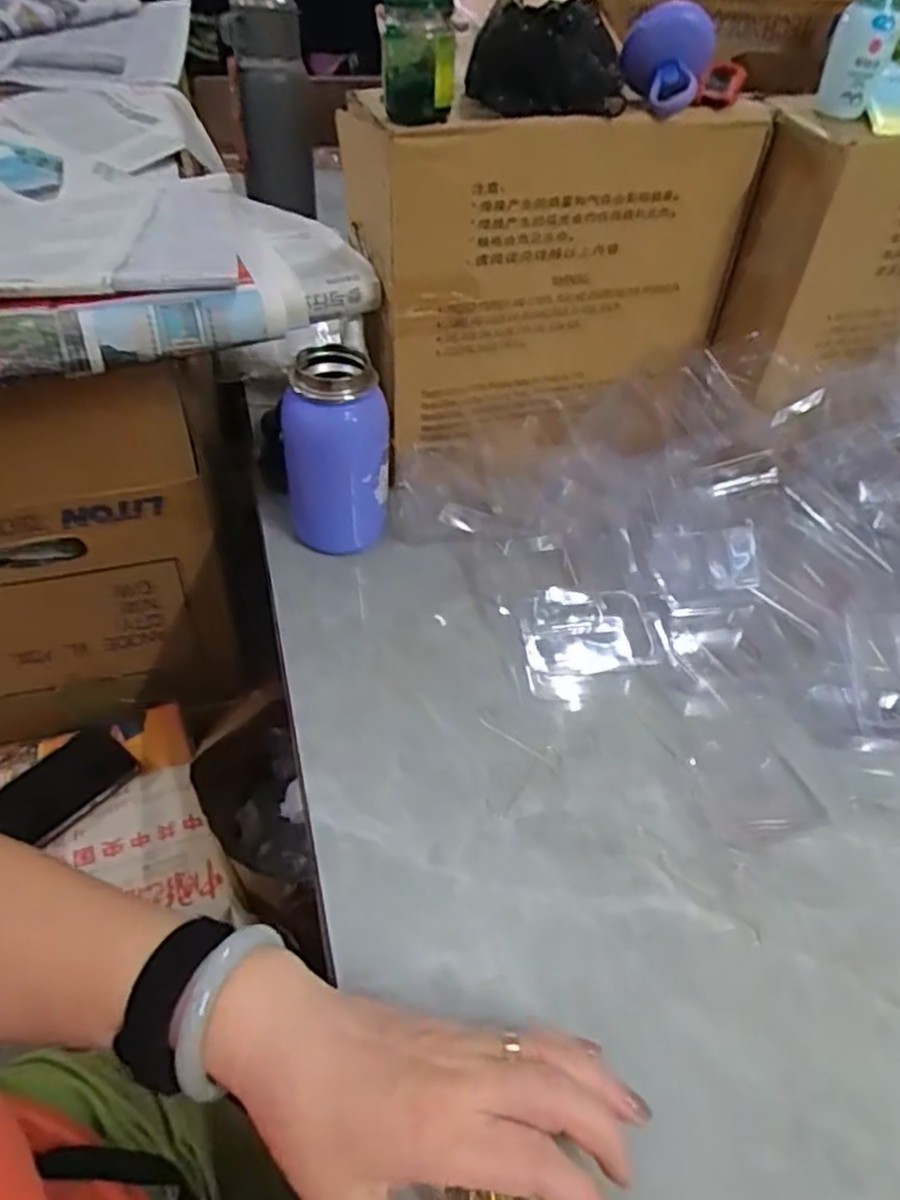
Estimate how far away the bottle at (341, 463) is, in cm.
54.4
